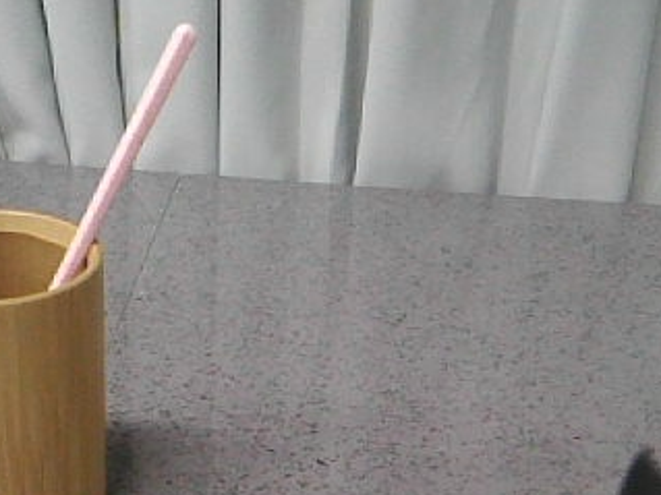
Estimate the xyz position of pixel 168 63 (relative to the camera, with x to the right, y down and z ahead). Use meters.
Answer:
(-0.060, -0.068, 0.381)

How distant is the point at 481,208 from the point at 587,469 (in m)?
0.323

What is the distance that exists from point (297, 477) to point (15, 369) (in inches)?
6.58

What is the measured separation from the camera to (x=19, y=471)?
38.2cm

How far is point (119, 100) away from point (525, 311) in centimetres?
35.9

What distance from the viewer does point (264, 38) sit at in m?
0.771

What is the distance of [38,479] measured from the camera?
388 mm

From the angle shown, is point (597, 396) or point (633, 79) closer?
point (597, 396)

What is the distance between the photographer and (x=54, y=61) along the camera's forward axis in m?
0.782

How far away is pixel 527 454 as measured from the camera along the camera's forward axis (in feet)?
1.686

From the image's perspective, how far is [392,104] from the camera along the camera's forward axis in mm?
793

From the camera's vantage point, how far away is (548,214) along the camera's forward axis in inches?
31.33

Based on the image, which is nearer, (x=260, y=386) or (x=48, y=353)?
(x=48, y=353)

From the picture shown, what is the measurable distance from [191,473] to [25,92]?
41.8cm

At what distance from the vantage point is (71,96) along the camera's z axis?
791 mm

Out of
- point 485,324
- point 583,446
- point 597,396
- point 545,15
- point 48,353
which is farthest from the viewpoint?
point 545,15

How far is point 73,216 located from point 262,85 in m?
0.177

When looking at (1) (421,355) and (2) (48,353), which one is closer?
(2) (48,353)

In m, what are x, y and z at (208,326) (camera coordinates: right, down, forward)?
(-0.073, 0.047, 0.604)

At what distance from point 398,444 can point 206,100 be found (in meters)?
0.374

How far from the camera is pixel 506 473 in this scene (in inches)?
19.62

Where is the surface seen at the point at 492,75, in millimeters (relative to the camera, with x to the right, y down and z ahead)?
(122, -130, 792)

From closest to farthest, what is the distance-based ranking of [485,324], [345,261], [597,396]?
1. [597,396]
2. [485,324]
3. [345,261]
